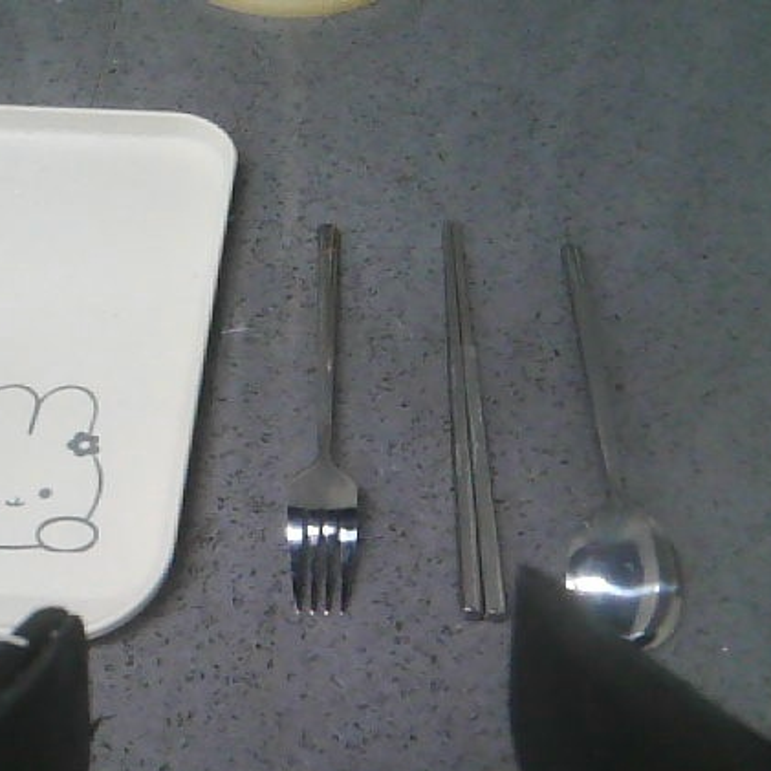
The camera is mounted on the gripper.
For the fingertips to be even with the fork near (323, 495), the arm must advance 8 in.
